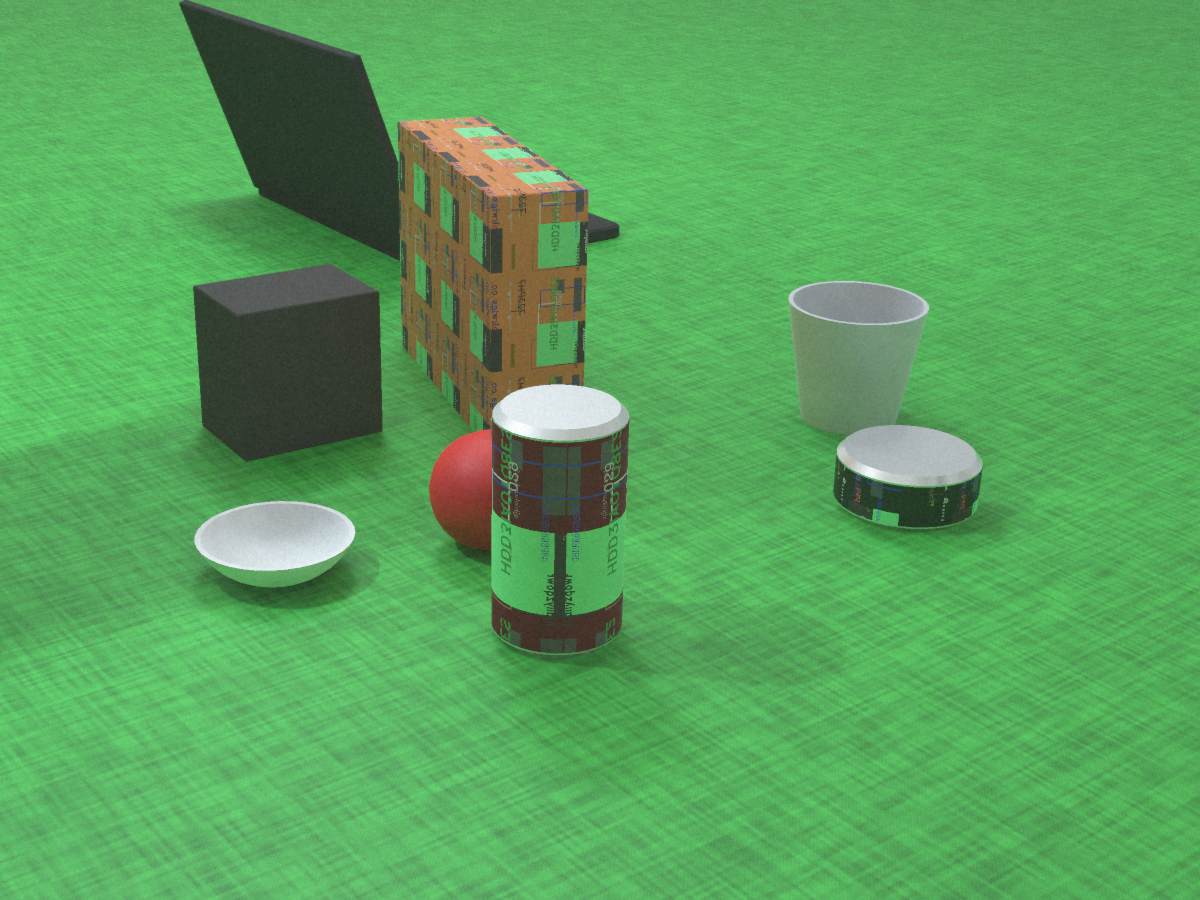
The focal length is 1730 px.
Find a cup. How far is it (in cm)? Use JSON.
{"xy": [854, 356], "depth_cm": 109.8}
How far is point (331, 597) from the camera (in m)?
0.91
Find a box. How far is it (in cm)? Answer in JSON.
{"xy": [489, 264], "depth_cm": 104.0}
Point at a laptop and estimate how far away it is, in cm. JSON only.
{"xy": [310, 126], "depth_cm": 144.6}
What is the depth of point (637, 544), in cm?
97.3
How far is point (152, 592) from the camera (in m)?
0.91
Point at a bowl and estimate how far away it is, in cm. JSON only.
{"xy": [275, 542], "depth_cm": 95.2}
